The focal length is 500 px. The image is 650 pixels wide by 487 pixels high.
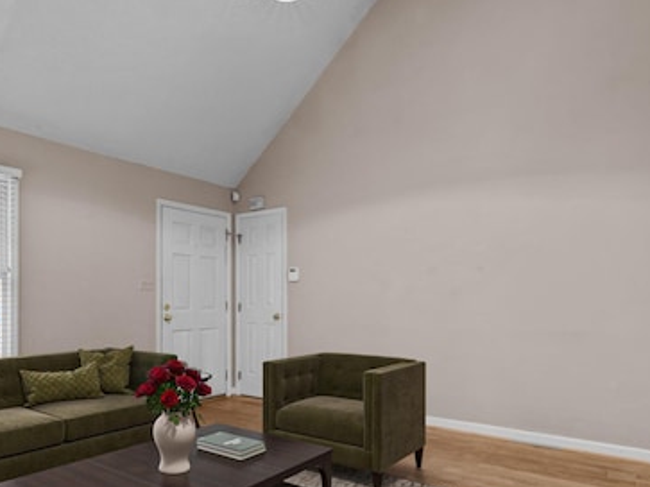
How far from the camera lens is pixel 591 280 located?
405 cm

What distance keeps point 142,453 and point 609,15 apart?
14.7 feet

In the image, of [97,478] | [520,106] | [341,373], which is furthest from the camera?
[520,106]

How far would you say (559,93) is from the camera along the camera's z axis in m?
4.31

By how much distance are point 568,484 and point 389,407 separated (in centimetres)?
130

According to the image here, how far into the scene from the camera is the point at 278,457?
2.43 m

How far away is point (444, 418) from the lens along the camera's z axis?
4.53 m

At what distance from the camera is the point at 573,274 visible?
4.12 meters

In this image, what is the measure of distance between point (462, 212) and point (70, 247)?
3511 mm

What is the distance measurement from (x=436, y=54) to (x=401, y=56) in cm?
34

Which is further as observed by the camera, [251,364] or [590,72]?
[251,364]

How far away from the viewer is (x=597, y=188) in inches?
161

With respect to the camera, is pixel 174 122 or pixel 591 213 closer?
pixel 591 213

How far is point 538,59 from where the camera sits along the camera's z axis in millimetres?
4413

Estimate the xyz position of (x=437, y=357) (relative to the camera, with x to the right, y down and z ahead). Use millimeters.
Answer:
(1009, 1058, 4632)

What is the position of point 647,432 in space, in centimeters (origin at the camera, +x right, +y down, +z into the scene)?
(231, 139, 377)

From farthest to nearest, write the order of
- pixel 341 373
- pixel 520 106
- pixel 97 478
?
pixel 520 106, pixel 341 373, pixel 97 478

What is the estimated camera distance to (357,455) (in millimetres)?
3002

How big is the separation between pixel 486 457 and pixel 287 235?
301cm

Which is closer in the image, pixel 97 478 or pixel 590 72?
pixel 97 478

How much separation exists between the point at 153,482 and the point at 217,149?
4.04m

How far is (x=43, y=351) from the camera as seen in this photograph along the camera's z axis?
4.03 metres

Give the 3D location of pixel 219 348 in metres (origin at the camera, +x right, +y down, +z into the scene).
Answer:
(-1.27, 1.25, 5.76)
